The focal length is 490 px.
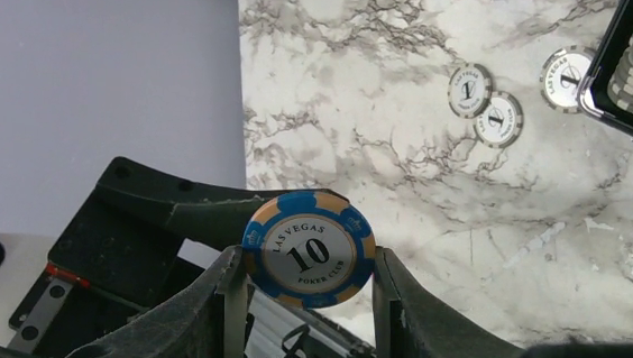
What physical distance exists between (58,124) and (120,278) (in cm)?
45.2

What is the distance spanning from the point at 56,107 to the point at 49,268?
1.461ft

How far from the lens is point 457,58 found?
1.202 feet

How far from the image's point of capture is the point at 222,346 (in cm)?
9.6

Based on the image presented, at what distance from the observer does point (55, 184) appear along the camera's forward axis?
603mm

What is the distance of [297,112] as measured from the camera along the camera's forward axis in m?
0.563

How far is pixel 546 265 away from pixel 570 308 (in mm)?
31

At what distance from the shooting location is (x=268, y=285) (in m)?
0.149

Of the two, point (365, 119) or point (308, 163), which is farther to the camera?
point (308, 163)

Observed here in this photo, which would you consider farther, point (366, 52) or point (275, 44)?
point (275, 44)

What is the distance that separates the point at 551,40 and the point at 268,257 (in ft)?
0.830

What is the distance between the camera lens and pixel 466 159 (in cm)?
36.9

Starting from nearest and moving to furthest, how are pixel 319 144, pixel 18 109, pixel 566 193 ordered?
pixel 566 193, pixel 319 144, pixel 18 109

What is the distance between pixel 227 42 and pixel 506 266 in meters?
0.506

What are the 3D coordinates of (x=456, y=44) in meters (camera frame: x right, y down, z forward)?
(0.105, -0.101, 0.366)

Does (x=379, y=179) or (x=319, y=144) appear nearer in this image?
(x=379, y=179)

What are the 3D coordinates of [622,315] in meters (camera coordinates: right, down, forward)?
(0.186, 0.083, 0.284)

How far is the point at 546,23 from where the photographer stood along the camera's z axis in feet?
1.003

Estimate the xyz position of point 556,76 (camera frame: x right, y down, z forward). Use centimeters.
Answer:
(14.8, -6.3, 29.7)

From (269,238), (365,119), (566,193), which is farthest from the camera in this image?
(365,119)

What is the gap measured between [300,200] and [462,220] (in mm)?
271

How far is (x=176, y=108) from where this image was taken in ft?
2.203

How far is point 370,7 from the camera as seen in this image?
440 mm
